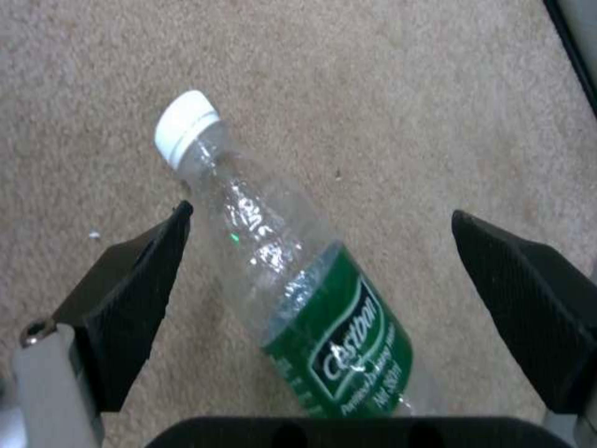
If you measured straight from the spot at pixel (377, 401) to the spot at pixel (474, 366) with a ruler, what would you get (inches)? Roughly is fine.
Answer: about 6 in
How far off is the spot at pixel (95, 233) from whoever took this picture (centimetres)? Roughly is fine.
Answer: about 15 cm
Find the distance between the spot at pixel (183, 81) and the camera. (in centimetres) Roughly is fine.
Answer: about 18 cm
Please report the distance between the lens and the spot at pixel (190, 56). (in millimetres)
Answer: about 185 mm
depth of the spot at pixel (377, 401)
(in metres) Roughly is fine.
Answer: about 0.13 m
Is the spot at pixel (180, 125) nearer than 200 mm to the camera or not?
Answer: yes
